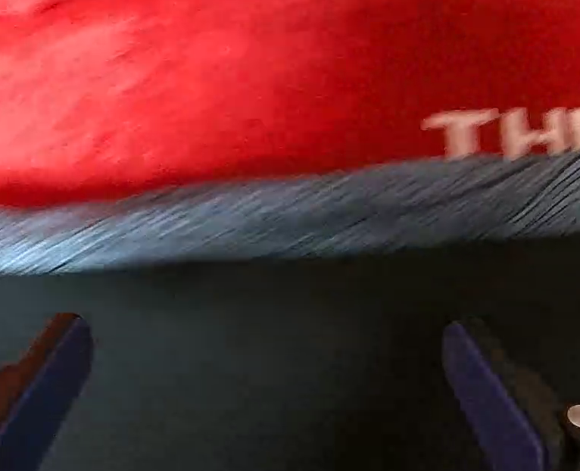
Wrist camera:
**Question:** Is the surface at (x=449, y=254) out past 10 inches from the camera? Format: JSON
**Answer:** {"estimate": false}

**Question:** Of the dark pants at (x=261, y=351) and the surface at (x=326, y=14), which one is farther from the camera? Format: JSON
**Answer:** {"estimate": "surface at (x=326, y=14)"}

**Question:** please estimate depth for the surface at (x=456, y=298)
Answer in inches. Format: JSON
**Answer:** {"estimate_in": 6.0}

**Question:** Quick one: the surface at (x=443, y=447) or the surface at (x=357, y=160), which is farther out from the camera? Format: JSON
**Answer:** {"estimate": "surface at (x=357, y=160)"}

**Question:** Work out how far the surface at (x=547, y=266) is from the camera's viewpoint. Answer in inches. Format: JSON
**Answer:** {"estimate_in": 6.0}

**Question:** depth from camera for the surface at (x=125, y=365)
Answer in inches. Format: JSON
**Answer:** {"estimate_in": 6.1}

